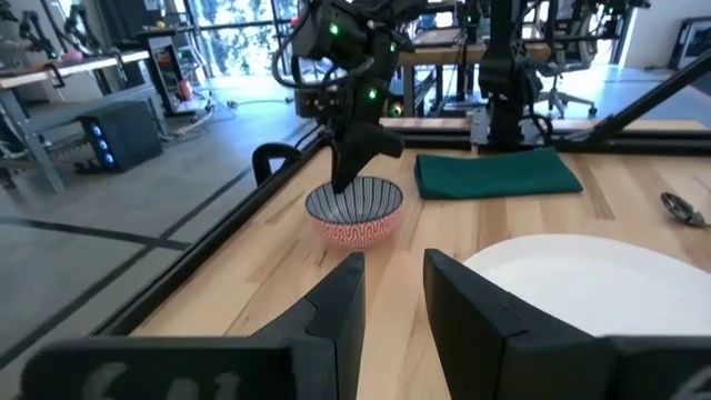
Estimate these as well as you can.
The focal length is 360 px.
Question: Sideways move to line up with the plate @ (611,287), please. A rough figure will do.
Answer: right by 24 centimeters

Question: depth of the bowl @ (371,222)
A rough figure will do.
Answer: 41 centimeters

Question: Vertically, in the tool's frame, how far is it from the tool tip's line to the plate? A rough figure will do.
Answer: down by 14 centimeters

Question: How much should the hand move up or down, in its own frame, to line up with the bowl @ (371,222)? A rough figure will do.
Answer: down by 11 centimeters

